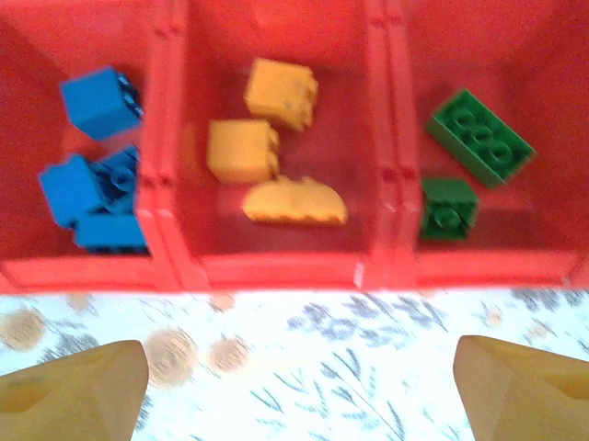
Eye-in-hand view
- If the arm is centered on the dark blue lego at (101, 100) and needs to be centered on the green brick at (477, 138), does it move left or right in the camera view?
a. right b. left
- a.
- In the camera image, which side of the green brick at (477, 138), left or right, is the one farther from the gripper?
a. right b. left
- a.
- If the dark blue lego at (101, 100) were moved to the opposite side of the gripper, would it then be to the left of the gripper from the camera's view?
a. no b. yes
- a.
